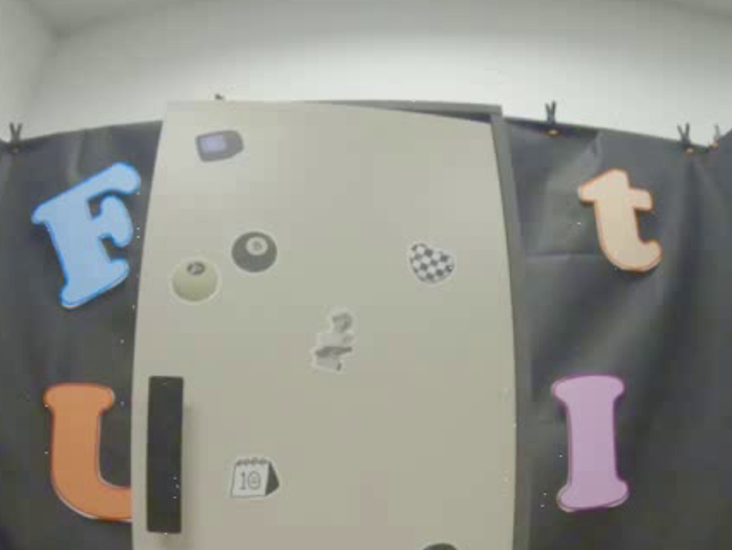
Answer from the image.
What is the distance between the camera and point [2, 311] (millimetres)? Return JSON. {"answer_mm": 1023}
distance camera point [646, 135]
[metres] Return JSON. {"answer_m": 1.263}
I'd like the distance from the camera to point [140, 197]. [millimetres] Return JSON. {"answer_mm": 1107}
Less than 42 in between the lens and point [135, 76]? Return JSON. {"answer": false}
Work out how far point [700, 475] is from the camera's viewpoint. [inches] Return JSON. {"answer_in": 37.9}
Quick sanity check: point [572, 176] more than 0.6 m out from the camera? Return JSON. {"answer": true}
